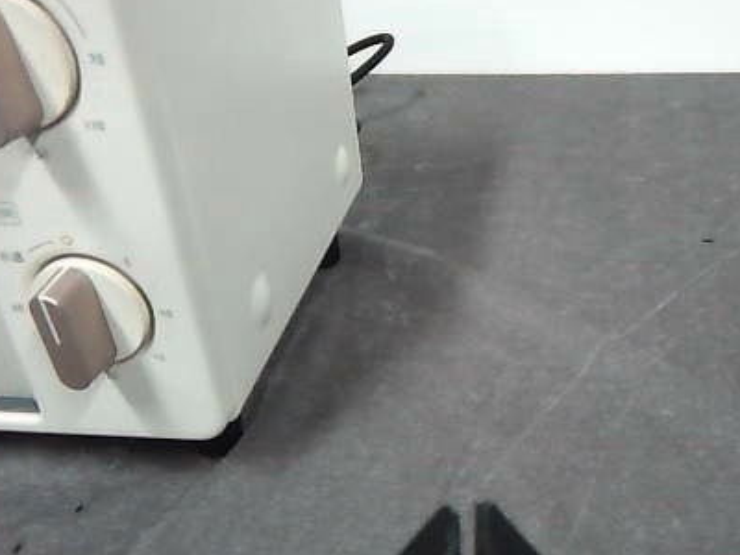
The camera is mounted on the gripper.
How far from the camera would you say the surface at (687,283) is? 39.3cm
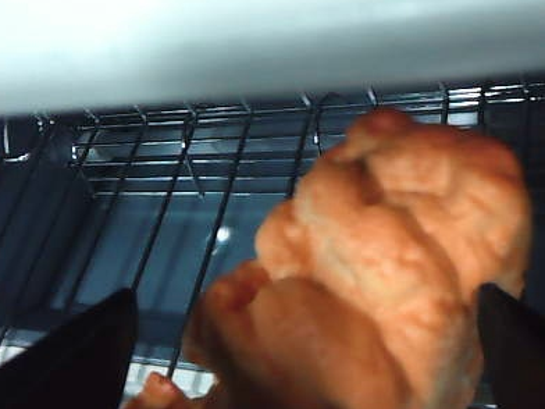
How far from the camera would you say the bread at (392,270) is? 11.0cm
